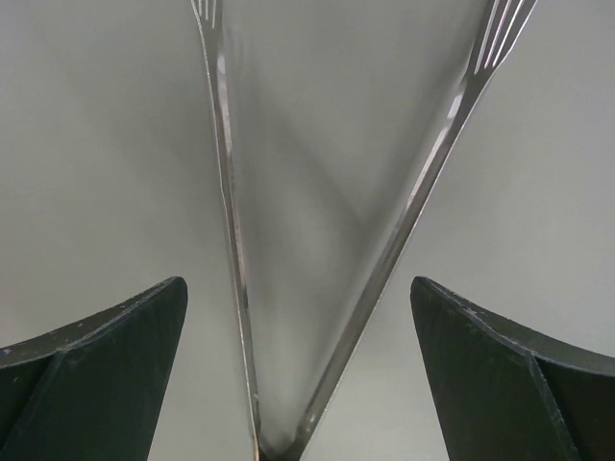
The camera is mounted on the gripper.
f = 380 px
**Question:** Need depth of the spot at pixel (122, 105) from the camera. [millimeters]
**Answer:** 170 mm

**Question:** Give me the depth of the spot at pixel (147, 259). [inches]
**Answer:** 7.3 in

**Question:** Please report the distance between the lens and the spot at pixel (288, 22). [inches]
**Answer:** 6.4 in

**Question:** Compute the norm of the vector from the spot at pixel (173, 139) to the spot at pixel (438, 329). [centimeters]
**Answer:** 13.8 cm

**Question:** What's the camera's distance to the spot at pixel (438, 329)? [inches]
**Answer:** 4.7 in

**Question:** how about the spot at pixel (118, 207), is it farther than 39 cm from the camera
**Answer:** nope

